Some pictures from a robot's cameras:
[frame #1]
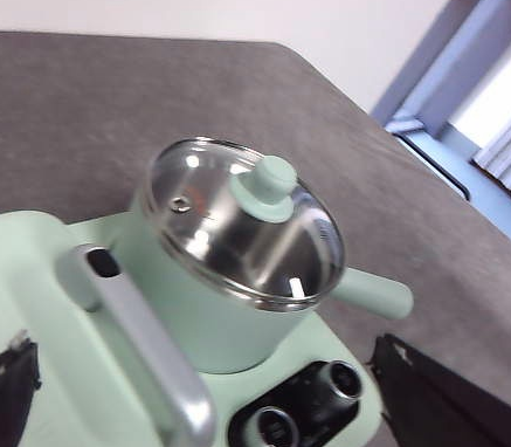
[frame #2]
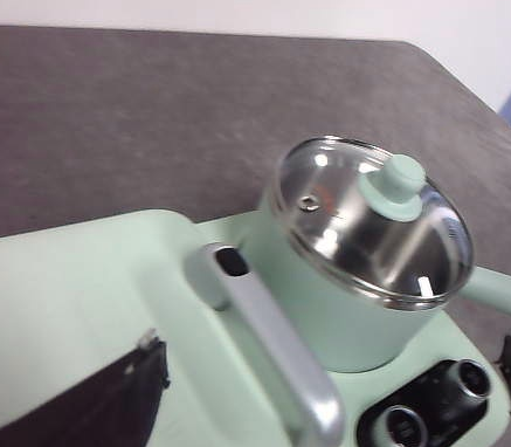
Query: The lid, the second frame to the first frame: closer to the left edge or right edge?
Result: left edge
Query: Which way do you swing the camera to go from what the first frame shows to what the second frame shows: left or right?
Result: left
